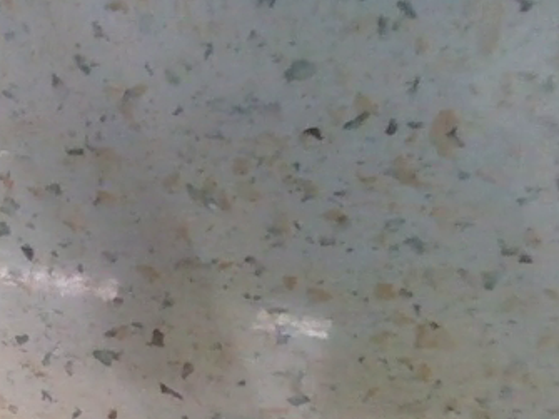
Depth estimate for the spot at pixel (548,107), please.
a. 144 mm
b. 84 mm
b.
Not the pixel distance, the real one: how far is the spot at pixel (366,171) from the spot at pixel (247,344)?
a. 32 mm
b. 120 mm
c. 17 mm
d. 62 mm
a.
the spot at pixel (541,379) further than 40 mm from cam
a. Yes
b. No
a.
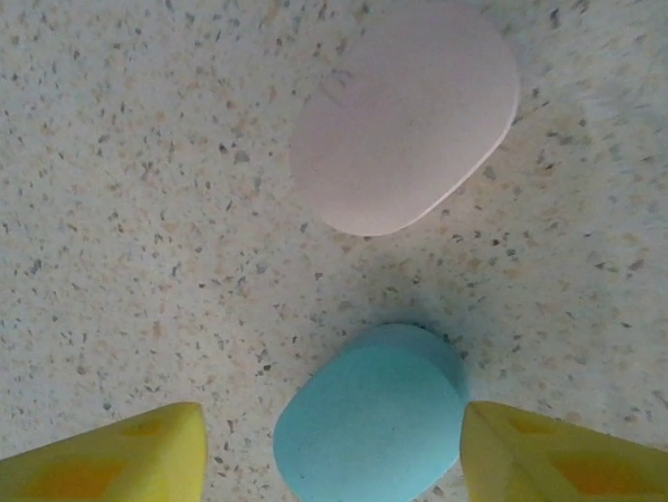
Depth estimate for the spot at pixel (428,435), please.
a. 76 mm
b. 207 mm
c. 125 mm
c.
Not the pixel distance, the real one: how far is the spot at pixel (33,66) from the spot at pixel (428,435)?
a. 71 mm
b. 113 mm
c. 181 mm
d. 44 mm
c.
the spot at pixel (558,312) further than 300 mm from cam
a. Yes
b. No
b.
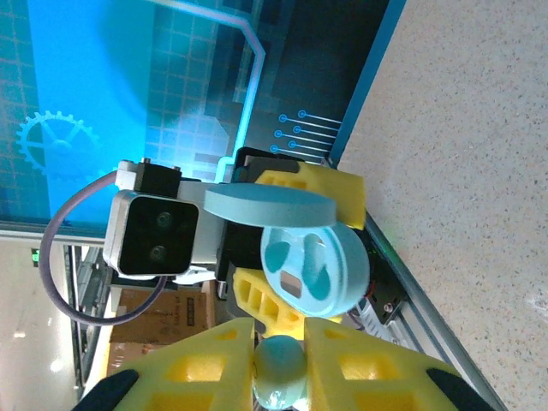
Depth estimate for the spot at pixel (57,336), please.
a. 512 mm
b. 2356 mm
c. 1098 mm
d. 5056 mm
d.
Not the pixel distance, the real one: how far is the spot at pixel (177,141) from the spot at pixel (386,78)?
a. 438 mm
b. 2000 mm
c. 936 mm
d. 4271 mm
a.
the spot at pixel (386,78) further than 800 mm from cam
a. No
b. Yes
a.
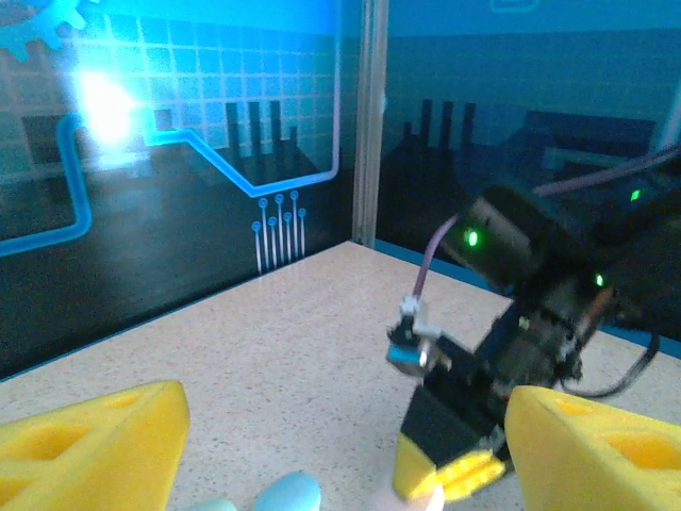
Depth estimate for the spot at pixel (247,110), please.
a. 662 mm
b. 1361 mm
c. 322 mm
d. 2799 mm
a.
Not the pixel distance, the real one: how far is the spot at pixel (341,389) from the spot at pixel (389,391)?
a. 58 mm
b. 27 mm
a.
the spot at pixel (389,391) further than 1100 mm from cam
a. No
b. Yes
a.
